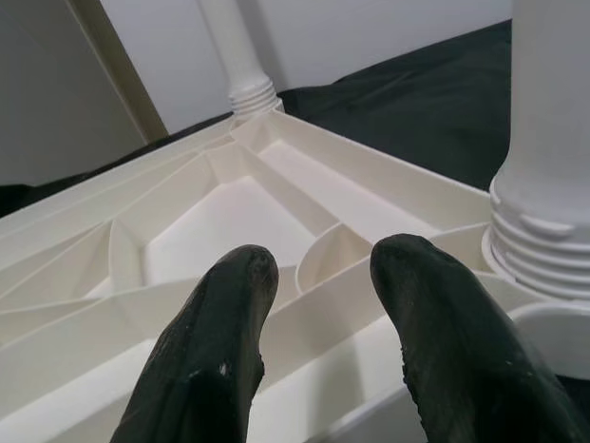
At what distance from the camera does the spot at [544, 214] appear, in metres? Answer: 0.109 metres
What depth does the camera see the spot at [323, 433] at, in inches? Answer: 3.6 inches
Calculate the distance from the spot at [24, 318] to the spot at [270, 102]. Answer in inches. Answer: 12.2 inches
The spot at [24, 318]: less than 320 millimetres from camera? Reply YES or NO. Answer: YES
